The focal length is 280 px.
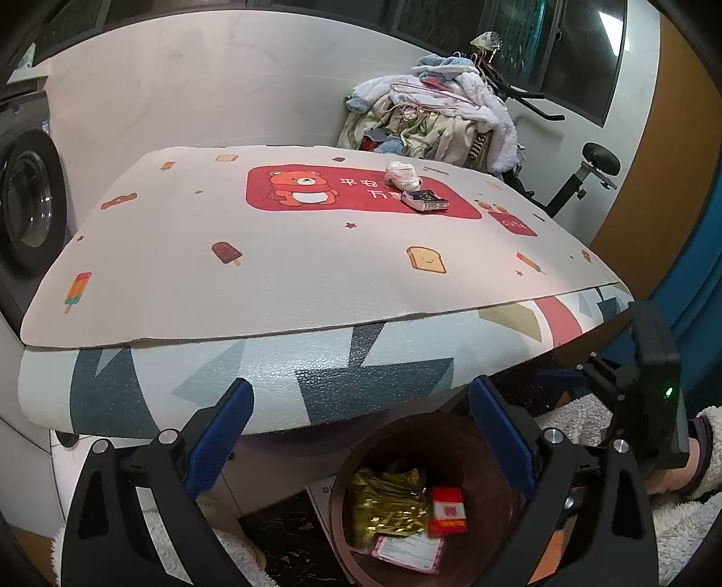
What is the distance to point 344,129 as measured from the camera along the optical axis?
115.8cm

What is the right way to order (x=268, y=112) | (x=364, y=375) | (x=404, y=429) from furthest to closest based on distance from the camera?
(x=268, y=112) > (x=404, y=429) > (x=364, y=375)

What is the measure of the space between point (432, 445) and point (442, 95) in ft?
3.981

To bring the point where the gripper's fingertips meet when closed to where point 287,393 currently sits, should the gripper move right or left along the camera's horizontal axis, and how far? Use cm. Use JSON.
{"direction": "left", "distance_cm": 4.4}

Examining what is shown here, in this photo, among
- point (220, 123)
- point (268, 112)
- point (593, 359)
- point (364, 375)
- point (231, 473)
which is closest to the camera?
point (364, 375)

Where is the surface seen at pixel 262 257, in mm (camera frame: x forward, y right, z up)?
(242, -88, 39)

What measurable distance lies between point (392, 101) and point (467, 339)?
112.5 centimetres

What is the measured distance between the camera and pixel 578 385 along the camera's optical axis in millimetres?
192

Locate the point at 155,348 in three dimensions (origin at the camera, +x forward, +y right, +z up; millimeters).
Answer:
(153, -141, -34)

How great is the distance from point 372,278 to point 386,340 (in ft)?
0.217

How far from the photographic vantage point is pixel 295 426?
6.21 inches

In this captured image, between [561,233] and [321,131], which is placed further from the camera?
[321,131]

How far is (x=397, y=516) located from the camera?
31.2cm

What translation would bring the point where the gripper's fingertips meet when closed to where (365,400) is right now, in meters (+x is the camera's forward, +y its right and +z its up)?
(0.044, 0.004, -0.031)

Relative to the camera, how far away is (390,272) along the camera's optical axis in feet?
0.855

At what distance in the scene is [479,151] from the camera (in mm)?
891

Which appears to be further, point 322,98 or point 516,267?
point 322,98

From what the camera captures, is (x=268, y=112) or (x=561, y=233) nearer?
(x=561, y=233)

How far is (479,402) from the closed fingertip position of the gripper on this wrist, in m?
0.058

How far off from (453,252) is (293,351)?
0.742ft

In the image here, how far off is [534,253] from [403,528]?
0.472 m

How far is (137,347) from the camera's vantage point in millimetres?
149

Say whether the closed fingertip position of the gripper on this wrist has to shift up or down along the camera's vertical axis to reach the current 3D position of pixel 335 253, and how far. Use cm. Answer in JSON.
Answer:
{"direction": "up", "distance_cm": 8.0}

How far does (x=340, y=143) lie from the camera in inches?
46.84

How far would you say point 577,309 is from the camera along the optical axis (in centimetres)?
30.3

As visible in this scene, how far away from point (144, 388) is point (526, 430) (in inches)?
8.08

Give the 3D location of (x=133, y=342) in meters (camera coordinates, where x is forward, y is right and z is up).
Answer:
(0.150, -0.162, -0.030)
